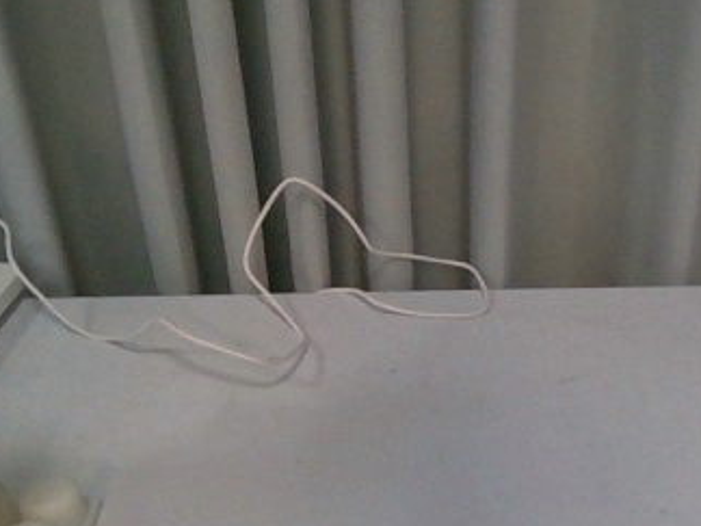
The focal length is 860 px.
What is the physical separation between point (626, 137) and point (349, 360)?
261mm

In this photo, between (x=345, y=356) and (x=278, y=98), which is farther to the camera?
(x=278, y=98)

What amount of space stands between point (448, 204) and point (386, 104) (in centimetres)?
9.1

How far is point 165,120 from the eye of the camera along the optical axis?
0.621 m

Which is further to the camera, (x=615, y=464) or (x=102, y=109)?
(x=102, y=109)

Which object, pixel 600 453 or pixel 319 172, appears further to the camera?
pixel 319 172

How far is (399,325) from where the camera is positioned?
566mm

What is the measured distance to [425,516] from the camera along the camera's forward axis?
394 millimetres

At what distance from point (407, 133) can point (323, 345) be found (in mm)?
158

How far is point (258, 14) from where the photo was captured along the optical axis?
1.917 ft

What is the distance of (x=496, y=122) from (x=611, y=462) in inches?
10.08

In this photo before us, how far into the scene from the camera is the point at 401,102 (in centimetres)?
58.6

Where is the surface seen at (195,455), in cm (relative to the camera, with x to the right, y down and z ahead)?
(-8.0, 10.1, 45.1)

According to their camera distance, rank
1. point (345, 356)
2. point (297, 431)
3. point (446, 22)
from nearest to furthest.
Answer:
point (297, 431) → point (345, 356) → point (446, 22)

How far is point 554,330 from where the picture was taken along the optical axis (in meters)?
0.552

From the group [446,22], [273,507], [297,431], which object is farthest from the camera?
[446,22]

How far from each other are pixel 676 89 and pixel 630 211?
95 millimetres

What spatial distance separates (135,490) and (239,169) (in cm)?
25.3

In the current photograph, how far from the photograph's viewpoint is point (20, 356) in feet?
1.839

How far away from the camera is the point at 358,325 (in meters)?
0.569

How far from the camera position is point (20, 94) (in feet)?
2.032

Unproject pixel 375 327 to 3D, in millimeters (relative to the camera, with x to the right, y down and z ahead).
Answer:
(17, 43, 565)

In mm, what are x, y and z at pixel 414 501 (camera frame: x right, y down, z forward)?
(31, 115, 405)
